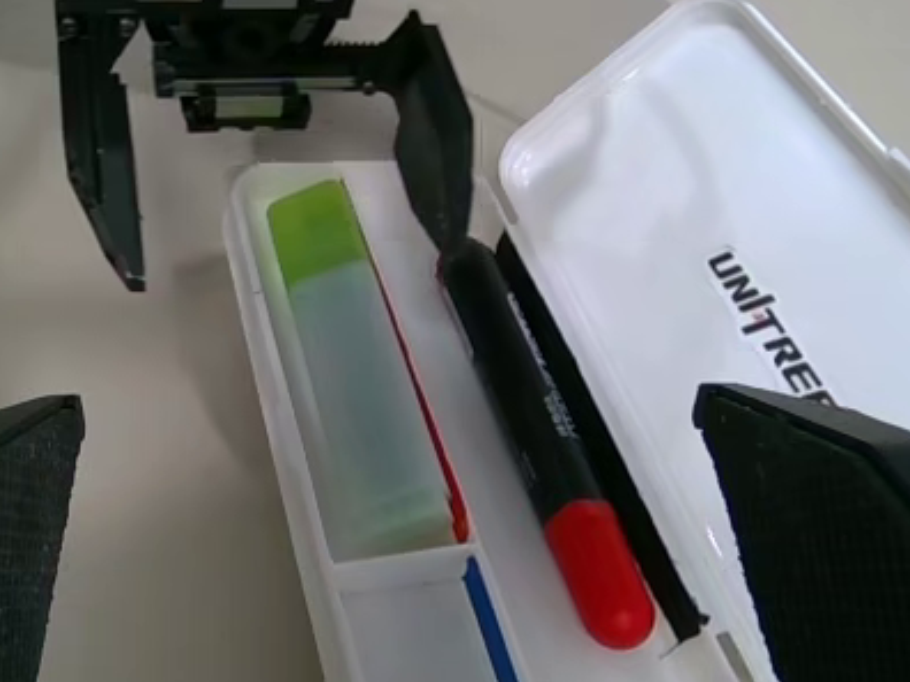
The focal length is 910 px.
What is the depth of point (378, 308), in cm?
25.1
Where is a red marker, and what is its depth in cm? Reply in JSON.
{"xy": [587, 540], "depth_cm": 22.3}
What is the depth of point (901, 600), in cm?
6.7
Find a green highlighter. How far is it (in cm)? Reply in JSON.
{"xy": [382, 478], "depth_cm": 23.0}
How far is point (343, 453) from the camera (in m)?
0.235
